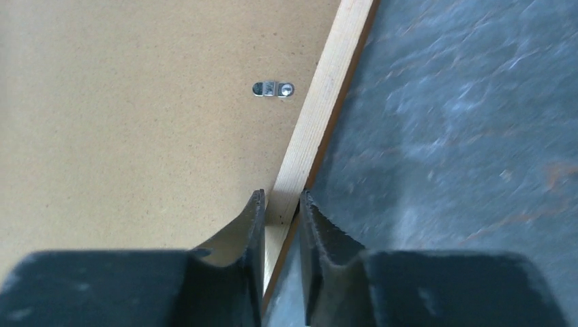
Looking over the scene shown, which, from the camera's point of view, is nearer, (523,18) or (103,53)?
(523,18)

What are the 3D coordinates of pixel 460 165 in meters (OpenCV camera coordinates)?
(0.084, 0.000, 0.142)

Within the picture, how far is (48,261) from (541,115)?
0.179m

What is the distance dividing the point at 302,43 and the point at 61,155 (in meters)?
0.174

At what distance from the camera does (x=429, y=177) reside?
146mm

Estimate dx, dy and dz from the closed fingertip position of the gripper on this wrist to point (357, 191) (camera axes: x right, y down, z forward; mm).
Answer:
(38, -2, 6)

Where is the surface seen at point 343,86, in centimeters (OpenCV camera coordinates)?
(2.9, -4.0, 15.2)

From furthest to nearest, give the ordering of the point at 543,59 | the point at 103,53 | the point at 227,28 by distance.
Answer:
the point at 103,53 → the point at 227,28 → the point at 543,59

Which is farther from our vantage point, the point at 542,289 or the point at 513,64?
the point at 513,64

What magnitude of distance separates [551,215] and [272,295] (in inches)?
5.57

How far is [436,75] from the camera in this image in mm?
146

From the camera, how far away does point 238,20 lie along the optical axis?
0.165 metres

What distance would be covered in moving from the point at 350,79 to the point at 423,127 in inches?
1.78

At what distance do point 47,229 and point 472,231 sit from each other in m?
0.260

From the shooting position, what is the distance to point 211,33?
0.553ft

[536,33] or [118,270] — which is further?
[536,33]

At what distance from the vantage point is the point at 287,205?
0.152m

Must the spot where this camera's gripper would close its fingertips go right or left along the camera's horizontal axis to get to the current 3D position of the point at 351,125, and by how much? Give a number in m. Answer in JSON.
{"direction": "right", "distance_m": 0.036}

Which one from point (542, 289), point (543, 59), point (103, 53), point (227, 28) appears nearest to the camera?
point (542, 289)

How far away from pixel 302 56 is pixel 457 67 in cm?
7.7

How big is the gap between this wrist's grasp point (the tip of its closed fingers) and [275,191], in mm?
6

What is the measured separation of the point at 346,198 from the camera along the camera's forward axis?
0.157m

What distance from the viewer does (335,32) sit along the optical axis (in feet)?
0.493

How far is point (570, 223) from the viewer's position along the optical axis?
130 mm

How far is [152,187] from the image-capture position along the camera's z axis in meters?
0.176

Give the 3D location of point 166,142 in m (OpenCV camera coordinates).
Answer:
(-0.072, -0.013, 0.174)

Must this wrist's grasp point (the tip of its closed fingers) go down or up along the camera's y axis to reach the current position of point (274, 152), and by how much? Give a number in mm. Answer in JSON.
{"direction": "up", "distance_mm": 23}
